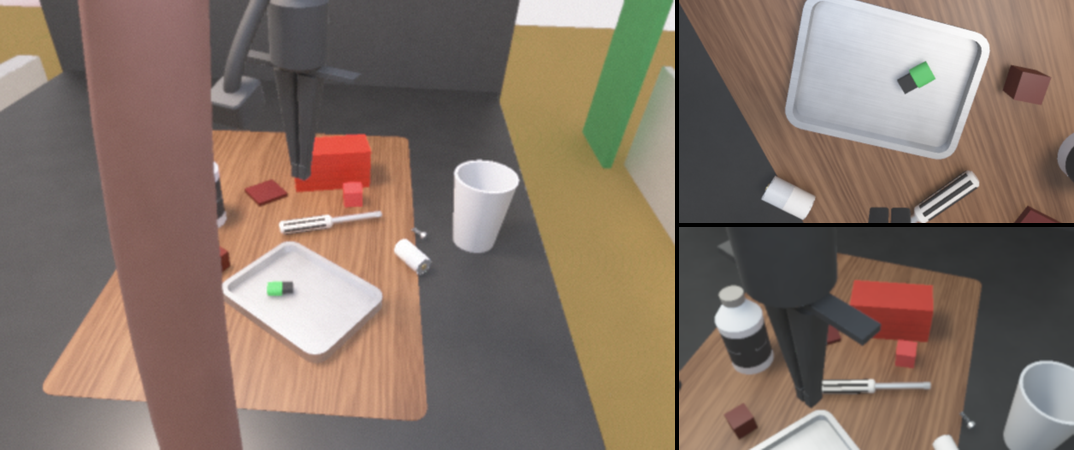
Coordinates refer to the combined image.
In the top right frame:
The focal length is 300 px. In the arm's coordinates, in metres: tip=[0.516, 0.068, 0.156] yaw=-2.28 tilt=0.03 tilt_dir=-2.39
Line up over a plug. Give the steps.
Plug: pixel (916, 77)
Going straight down, the gripper lands at: (886, 94)
Gap right in the image ≈ 0.027 m
Gap up in the image ≈ 0.022 m
Image right, in the arm's axes = (cos(yaw), sin(yaw)) = (cos(-2.28), sin(-2.28)) = (-0.651, -0.759)
Image up, in the arm's axes = (-sin(yaw), cos(yaw)) = (0.759, -0.651)
Move = gap right × image right + gap up × image up = 0.027 × (-0.651, -0.759) + 0.022 × (0.759, -0.651) = (-0.001, -0.035) m
Target = tip + move = (0.516, 0.068) + (-0.001, -0.035) = (0.515, 0.033) m
Distance to move = √((-0.001)² + (-0.035)²) = 0.035 m
Lined up before the move (within 0.02 m)? 0.035 ≥ 0.02, so no
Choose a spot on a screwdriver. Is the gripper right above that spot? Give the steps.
Screwdriver: pixel (944, 197)
Going straight down, the gripper lands at: (886, 94)
Gap right in the image ≈ 0.064 m
Gap up in the image ≈ -0.112 m
Image right, in the arm's axes = (cos(yaw), sin(yaw)) = (cos(-2.28), sin(-2.28)) = (-0.651, -0.759)
Image up, in the arm's axes = (-sin(yaw), cos(yaw)) = (0.759, -0.651)
Move = gap right × image right + gap up × image up = 0.064 × (-0.651, -0.759) + (-0.112) × (0.759, -0.651) = (-0.127, 0.024) m
Target = tip + move = (0.516, 0.068) + (-0.127, 0.024) = (0.389, 0.092) m
Distance to move = √((-0.127)² + 0.024²) = 0.129 m
Lined up (within 0.02 m)? 0.129 ≥ 0.02, so no
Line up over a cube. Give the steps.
Cube: pixel (1026, 85)
Going straight down, the gripper lands at: (886, 94)
Gap right in the image ≈ 0.130 m
Gap up in the image ≈ 0.019 m
Image right, in the arm's axes = (cos(yaw), sin(yaw)) = (cos(-2.28), sin(-2.28)) = (-0.651, -0.759)
Image up, in the arm's axes = (-sin(yaw), cos(yaw)) = (0.759, -0.651)
Move = gap right × image right + gap up × image up = 0.130 × (-0.651, -0.759) + 0.019 × (0.759, -0.651) = (-0.070, -0.111) m
Target = tip + move = (0.516, 0.068) + (-0.070, -0.111) = (0.446, -0.043) m
Distance to move = √((-0.070)² + (-0.111)²) = 0.131 m
Lined up before the move (within 0.02 m)? 0.131 ≥ 0.02, so no
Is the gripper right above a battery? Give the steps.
Battery: pixel (788, 197)
Going straight down, the gripper lands at: (886, 94)
Gap right in the image ≈ -0.101 m
Gap up in the image ≈ -0.109 m
Image right, in the arm's axes = (cos(yaw), sin(yaw)) = (cos(-2.28), sin(-2.28)) = (-0.651, -0.759)
Image up, in the arm's axes = (-sin(yaw), cos(yaw)) = (0.759, -0.651)
Move = gap right × image right + gap up × image up = -0.101 × (-0.651, -0.759) + (-0.109) × (0.759, -0.651) = (-0.017, 0.148) m
Target = tip + move = (0.516, 0.068) + (-0.017, 0.148) = (0.499, 0.216) m
Distance to move = √((-0.017)² + 0.148²) = 0.149 m
Lined up (within 0.02 m)? 0.149 ≥ 0.02, so no
